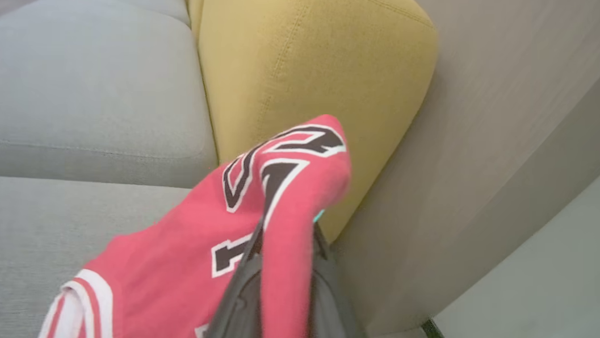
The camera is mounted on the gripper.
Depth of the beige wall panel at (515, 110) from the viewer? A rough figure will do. 0.42 metres
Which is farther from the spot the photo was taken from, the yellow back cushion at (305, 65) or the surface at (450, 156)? The surface at (450, 156)
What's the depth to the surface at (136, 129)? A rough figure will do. 0.50 metres
